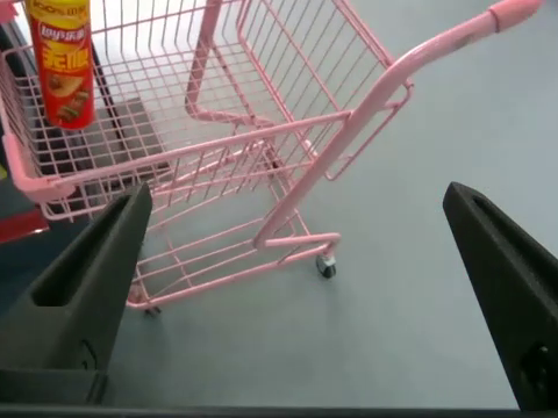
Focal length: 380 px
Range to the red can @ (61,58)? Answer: 45.2 cm.
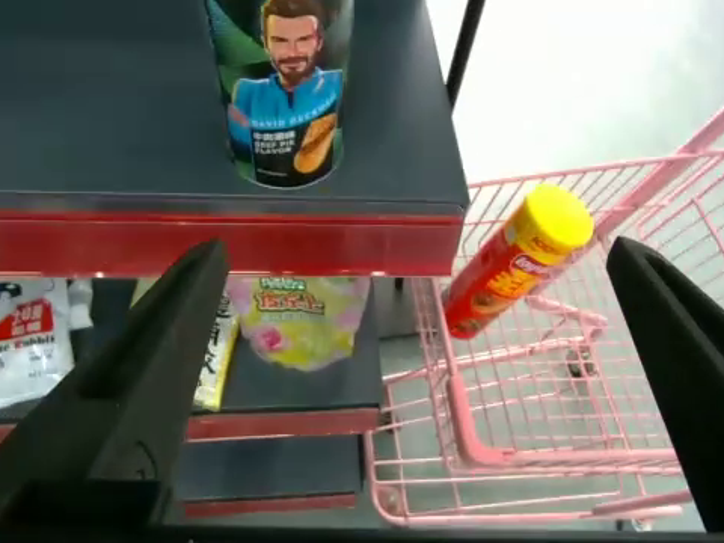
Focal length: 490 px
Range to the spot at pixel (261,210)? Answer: 26.7 cm.
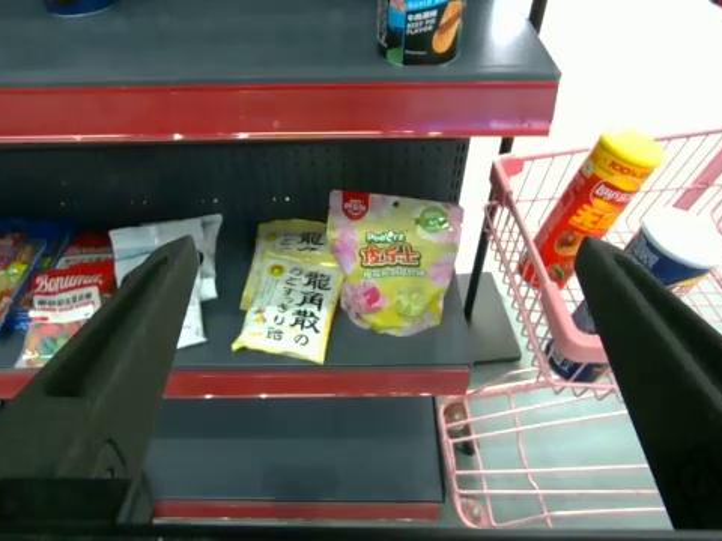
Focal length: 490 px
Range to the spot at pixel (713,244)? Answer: 42.3 cm.
